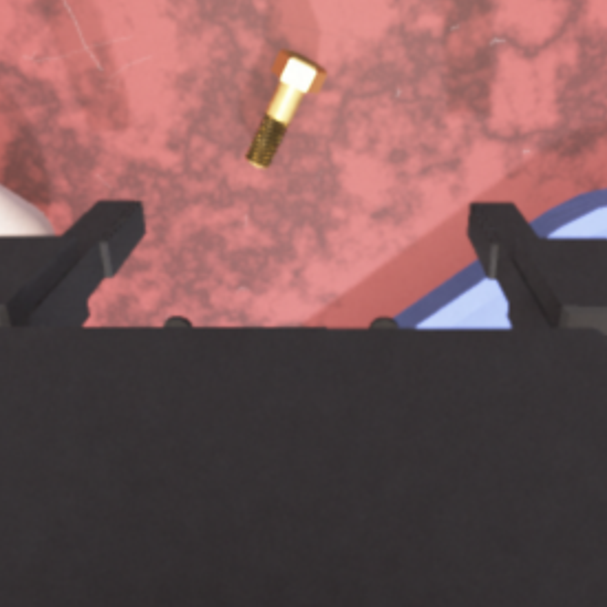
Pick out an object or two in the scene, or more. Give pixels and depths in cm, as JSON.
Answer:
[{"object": "bolt", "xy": [283, 102], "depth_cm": 14.8}]

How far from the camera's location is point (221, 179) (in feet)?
0.561

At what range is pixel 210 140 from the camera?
16.4 cm

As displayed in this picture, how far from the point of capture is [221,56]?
151mm

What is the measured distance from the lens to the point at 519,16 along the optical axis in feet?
0.464

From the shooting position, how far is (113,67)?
6.07 inches

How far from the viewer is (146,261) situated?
0.187 meters
